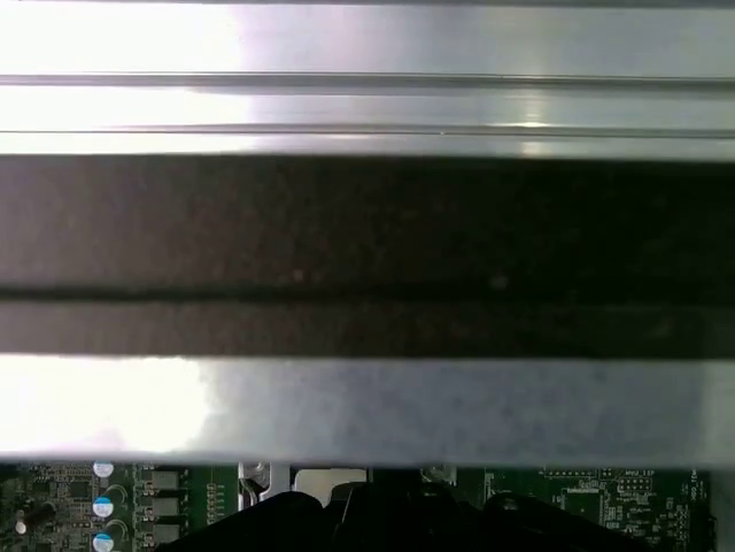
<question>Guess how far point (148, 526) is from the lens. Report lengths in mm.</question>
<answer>I'd say 177 mm.</answer>
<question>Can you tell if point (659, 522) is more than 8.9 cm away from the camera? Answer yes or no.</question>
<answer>Yes.</answer>
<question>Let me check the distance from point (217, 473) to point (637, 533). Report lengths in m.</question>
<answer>I get 0.17 m.</answer>
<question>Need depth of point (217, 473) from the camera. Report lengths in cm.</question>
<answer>18 cm, roughly.</answer>
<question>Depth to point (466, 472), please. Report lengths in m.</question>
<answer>It's about 0.18 m away.</answer>
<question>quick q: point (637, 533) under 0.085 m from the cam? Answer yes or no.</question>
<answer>No.</answer>
